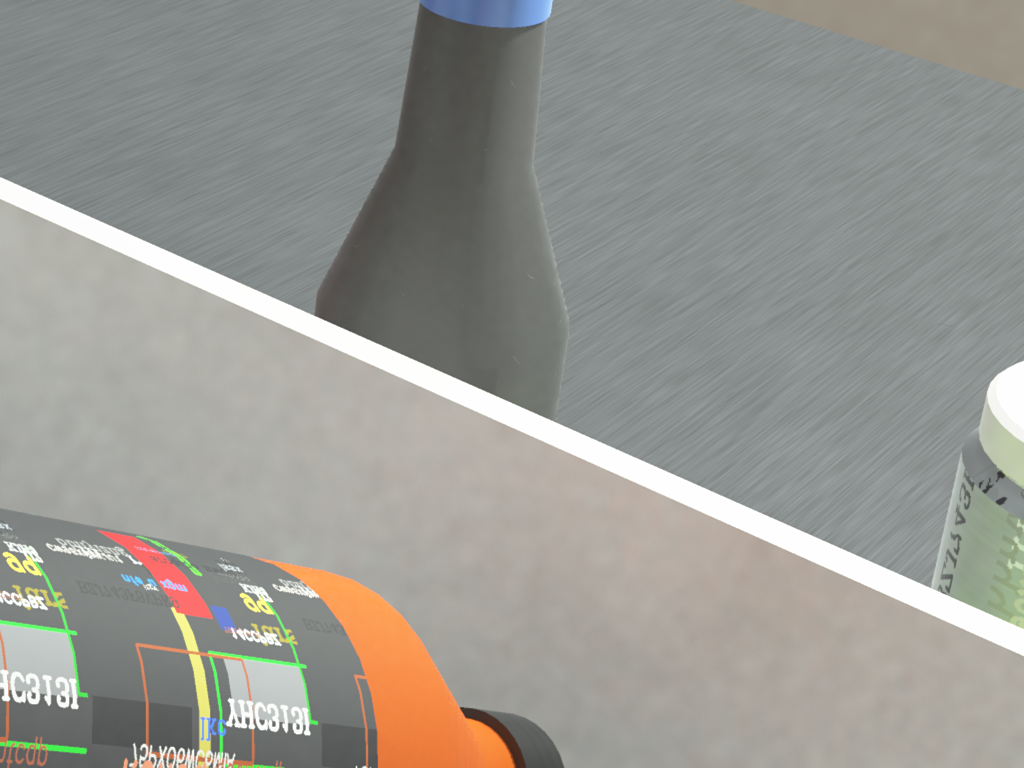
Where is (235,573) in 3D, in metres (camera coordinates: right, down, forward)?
(-0.042, 0.029, 0.442)

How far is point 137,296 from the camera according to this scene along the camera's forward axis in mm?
612

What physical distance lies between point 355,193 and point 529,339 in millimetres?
440

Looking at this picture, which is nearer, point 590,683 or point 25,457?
point 590,683

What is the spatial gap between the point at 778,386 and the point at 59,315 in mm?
410

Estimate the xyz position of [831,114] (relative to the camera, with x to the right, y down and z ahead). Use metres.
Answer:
(0.136, -0.115, 1.240)

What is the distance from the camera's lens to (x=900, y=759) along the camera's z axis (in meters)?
0.532

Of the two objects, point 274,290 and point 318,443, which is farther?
point 274,290

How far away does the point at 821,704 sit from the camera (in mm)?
539

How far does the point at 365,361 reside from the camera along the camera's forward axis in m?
0.580

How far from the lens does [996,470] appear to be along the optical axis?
2.472 ft

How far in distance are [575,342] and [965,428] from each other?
136 millimetres

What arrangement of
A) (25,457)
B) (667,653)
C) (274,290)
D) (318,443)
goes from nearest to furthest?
(667,653) < (318,443) < (25,457) < (274,290)

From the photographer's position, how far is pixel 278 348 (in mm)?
593

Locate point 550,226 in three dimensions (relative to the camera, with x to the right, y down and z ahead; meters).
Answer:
(0.014, -0.059, 1.091)

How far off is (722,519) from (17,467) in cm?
18.6

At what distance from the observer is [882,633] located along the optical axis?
0.526m

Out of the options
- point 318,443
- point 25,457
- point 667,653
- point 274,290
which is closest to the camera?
point 667,653

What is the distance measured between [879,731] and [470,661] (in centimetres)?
9.4

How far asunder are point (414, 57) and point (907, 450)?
359 mm

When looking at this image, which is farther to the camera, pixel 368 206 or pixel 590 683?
pixel 368 206

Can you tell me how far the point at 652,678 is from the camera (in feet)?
1.839

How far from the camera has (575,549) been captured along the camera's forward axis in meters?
0.562
